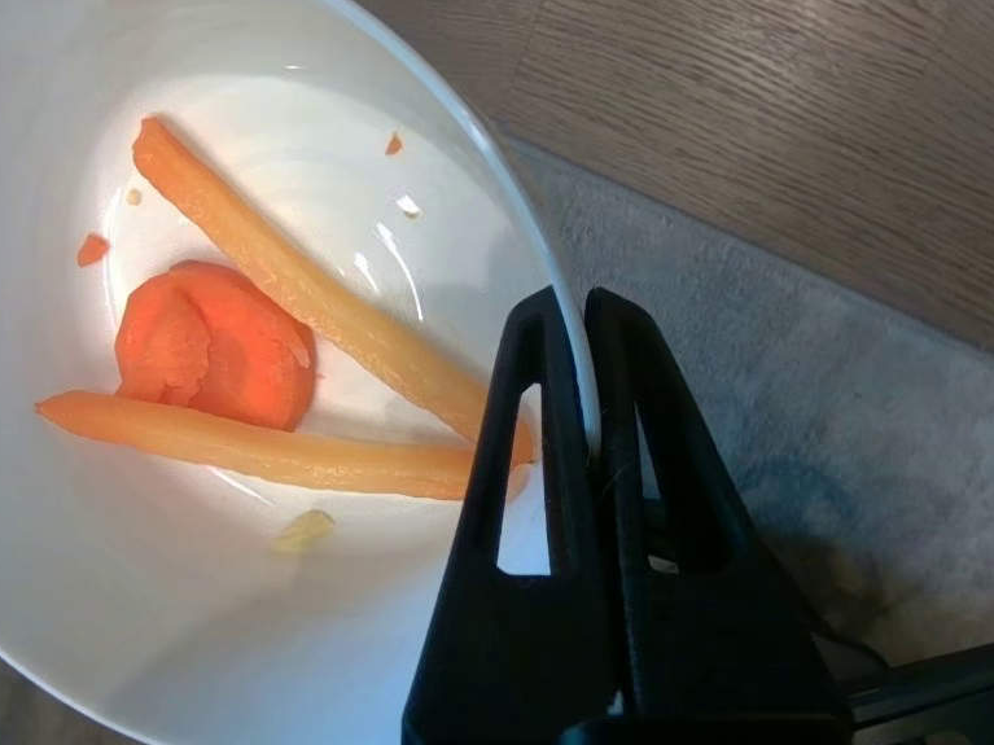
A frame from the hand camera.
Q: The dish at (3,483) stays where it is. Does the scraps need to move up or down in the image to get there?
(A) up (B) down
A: B
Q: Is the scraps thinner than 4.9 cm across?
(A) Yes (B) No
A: A
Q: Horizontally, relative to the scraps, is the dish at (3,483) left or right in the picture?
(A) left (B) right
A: A
